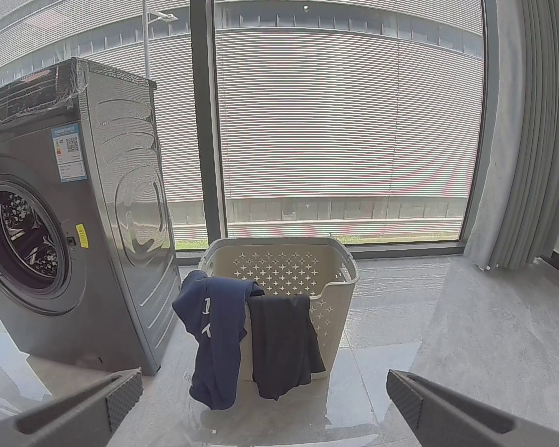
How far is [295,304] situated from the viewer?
1.762 feet

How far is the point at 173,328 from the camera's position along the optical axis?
2.700 feet

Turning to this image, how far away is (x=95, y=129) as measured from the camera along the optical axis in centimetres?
43.4

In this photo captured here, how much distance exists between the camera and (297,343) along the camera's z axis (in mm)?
538

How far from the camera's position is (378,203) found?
4.468 ft

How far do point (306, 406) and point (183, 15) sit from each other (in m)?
1.53

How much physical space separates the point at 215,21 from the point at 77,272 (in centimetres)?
112.6

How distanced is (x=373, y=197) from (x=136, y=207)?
1.13 metres

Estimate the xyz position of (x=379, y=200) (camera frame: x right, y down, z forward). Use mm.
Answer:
(534, -124, 1355)

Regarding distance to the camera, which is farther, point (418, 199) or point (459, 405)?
point (418, 199)

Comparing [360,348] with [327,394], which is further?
[360,348]

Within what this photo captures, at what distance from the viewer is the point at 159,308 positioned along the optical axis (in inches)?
28.46

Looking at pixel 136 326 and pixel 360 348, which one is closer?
pixel 136 326

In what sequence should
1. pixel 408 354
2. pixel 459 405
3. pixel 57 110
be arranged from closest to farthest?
pixel 459 405 → pixel 57 110 → pixel 408 354

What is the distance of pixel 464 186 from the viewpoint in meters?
1.36

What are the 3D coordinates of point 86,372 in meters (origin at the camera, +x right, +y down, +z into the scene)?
(-0.617, 0.476, 0.620)

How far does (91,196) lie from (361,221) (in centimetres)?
125.6

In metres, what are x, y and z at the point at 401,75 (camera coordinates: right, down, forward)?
(0.603, -0.726, 1.125)

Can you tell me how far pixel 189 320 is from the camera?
0.52 metres

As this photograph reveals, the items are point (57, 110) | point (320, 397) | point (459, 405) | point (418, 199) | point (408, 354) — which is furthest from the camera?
point (418, 199)

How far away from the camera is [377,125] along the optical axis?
120.8 cm

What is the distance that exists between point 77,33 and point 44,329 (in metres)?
1.34

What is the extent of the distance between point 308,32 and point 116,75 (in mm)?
894
